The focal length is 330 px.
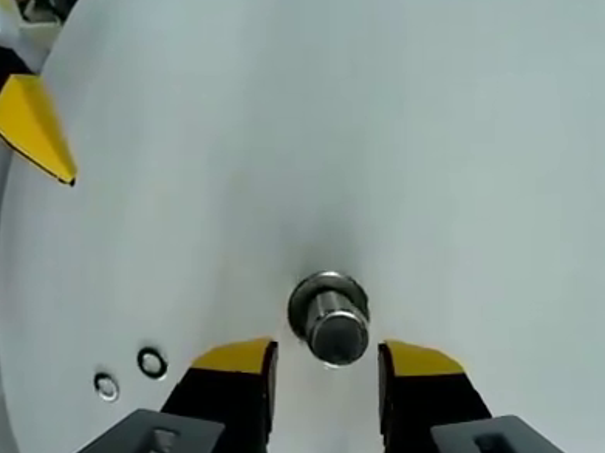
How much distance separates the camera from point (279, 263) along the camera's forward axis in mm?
158

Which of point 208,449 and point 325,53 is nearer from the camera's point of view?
point 208,449

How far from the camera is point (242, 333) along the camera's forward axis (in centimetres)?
15.5

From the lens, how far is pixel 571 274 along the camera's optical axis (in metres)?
0.151

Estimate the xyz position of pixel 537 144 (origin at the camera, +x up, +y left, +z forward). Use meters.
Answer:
(0.048, -0.145, 0.160)

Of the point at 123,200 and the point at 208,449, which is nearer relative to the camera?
the point at 208,449

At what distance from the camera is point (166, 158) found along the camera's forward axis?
0.165 m

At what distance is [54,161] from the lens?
4.06 inches

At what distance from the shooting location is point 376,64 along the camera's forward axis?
16.7 cm

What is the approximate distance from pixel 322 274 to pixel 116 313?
116 millimetres

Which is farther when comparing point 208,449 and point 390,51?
point 390,51

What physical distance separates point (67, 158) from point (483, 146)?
0.208 m

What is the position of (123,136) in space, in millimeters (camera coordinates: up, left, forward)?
(51, 107, 168)

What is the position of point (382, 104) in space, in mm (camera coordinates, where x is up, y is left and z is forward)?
(66, -43, 165)

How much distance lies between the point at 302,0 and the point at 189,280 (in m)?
0.181

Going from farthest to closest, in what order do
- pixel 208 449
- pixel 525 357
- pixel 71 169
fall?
pixel 525 357 → pixel 71 169 → pixel 208 449

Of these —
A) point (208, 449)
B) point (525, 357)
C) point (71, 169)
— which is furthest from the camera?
point (525, 357)

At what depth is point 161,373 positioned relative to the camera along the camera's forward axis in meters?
0.153

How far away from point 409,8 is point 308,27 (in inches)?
2.76

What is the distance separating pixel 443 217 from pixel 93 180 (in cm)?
19.8

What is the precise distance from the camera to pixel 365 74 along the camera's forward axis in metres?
0.167

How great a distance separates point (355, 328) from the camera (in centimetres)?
9.0

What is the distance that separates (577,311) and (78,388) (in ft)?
1.044
